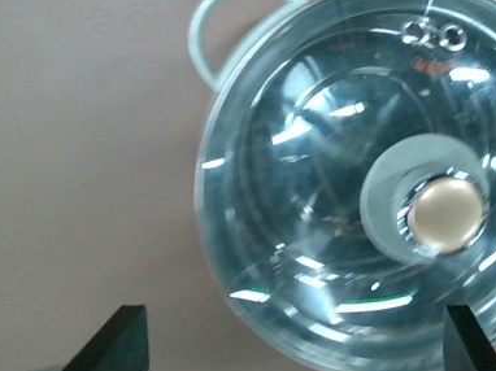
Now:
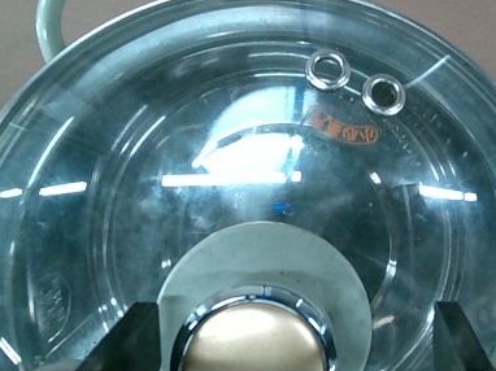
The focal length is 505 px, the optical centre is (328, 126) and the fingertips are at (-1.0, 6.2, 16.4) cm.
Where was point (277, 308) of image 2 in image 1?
[447, 179]
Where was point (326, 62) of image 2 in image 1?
[414, 27]
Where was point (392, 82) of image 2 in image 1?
[457, 28]
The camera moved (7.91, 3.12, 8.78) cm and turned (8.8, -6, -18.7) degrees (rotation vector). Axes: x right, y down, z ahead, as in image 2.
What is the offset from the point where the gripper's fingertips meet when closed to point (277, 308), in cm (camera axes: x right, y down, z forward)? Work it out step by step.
Match in image 1: (447, 179)
Lens distortion: small
Corrected for the turn = (447, 179) rotated by (-8.8, 6, 18.7) degrees = (471, 308)
Disparity in x = 471 − 277 = 194 px
Pixels from centre = 471 − 328 = 143 px
Depth = (focal length × move right − pixels from centre × move ahead) ÷ disparity = (505 × 7.91 − 143 × 8.78) ÷ 194 = (3994.55 − 1255.54) ÷ 194 = 2739.01 ÷ 194 = 14.1 cm
Right of the camera = (x − centre x) × depth ÷ focal length = (277 − 328) × 14.1 ÷ 505 = -1.4 cm
Down from the camera = (y − centre y) × depth ÷ focal length = (308 − 126) × 14.1 ÷ 505 = 5.1 cm
From the fingertips = (right, down, depth) − fingertips = (-1.4, 5.1, 14.1) − (-1.0, 6.2, 16.4) = (-0.4, -1.1, -2.3) cm
Between the fingers? maybe
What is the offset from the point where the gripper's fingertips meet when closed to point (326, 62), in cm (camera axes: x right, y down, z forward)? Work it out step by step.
Match in image 1: (414, 27)
Lens distortion: small
Corrected for the turn = (414, 27) rotated by (-8.8, 6, 18.7) degrees = (482, 145)
Disparity in x = 482 − 326 = 156 px
Pixels from centre = 482 − 328 = 154 px
Depth = (focal length × move right − pixels from centre × move ahead) ÷ disparity = (505 × 7.91 − 154 × 8.78) ÷ 156 = (3994.55 − 1352.12) ÷ 156 = 2642.43 ÷ 156 = 16.9 cm
Right of the camera = (x − centre x) × depth ÷ focal length = (326 − 328) × 16.9 ÷ 505 = -0.1 cm
Down from the camera = (y − centre y) × depth ÷ focal length = (62 − 126) × 16.9 ÷ 505 = -2.1 cm
From the fingertips = (right, down, depth) − fingertips = (-0.1, -2.1, 16.9) − (-1.0, 6.2, 16.4) = (0.9, -8.3, 0.5) cm
Between the fingers? no
